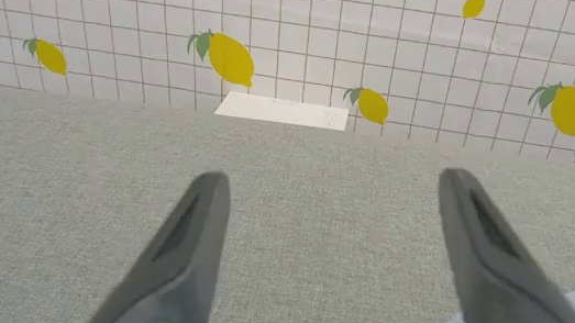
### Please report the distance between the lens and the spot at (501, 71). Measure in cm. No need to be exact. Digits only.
83

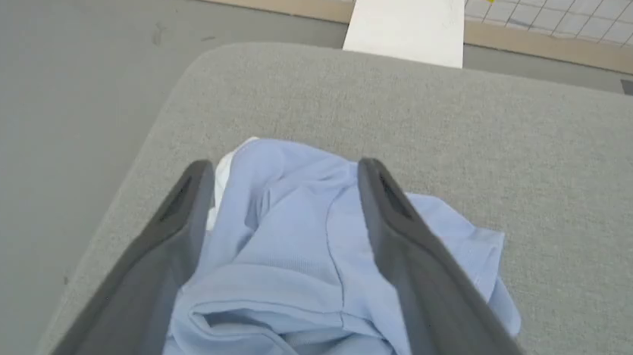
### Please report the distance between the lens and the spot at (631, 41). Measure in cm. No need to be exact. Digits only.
79

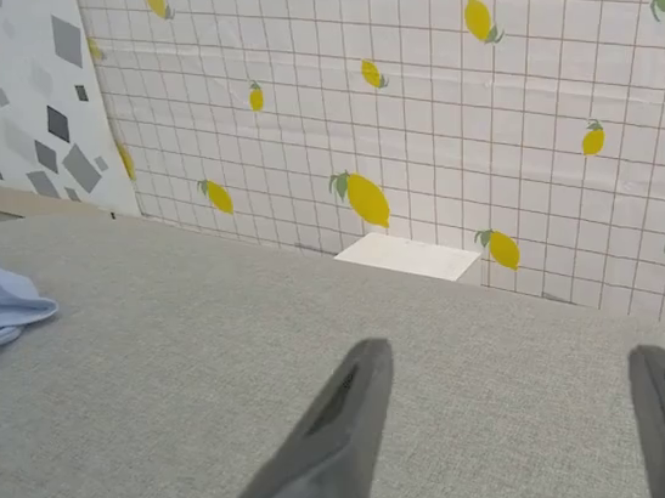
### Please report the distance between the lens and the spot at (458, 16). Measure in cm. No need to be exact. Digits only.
83

